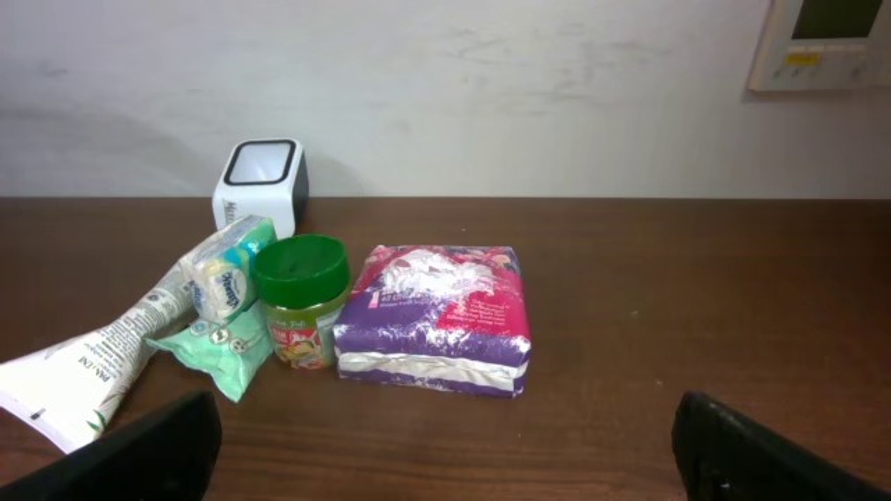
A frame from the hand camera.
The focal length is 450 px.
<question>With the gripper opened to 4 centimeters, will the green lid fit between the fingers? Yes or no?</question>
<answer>No</answer>
